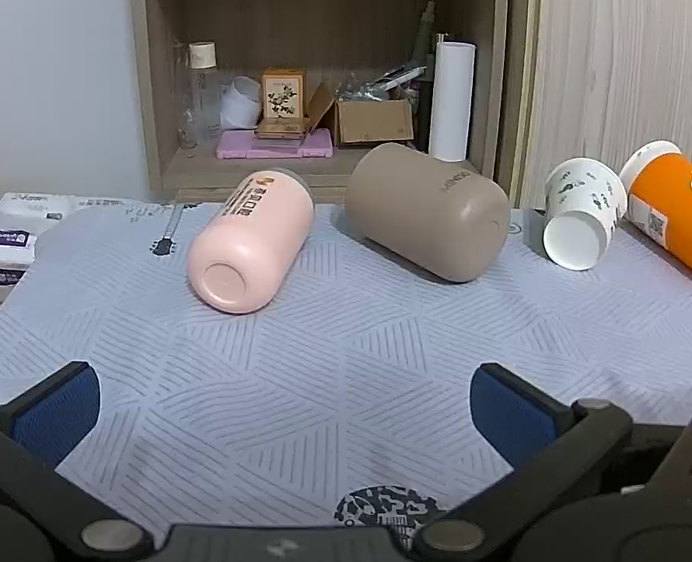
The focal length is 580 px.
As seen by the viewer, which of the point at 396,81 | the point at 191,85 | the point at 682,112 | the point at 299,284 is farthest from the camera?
the point at 396,81

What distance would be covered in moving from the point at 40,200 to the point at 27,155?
8.73 inches

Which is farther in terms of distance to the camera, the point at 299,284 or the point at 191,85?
the point at 191,85

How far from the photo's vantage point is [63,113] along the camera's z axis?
3.390ft

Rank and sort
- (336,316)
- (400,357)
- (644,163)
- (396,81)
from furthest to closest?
(396,81) → (644,163) → (336,316) → (400,357)

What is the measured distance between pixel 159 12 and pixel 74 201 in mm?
405

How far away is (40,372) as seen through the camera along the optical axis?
11.73 inches

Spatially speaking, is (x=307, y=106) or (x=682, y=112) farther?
(x=307, y=106)

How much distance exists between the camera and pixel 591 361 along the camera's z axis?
0.331 metres

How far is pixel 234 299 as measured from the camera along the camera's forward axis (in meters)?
0.348

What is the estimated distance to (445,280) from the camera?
1.338 ft

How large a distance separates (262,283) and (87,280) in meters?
0.139

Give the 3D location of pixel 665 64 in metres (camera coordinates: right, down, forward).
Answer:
(0.445, -0.281, 0.666)

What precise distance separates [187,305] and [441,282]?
17.4 cm

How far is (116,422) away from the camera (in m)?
0.271

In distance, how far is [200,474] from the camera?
25.0 centimetres

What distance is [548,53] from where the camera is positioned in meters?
0.655

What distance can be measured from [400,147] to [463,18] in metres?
0.510

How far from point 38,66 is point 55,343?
0.905m

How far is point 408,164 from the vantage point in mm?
399

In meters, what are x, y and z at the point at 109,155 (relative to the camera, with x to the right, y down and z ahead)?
(-0.477, -0.253, 1.087)

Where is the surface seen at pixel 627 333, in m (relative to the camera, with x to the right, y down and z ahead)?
(0.191, 0.038, 0.358)

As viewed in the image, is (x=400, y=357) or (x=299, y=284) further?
(x=299, y=284)
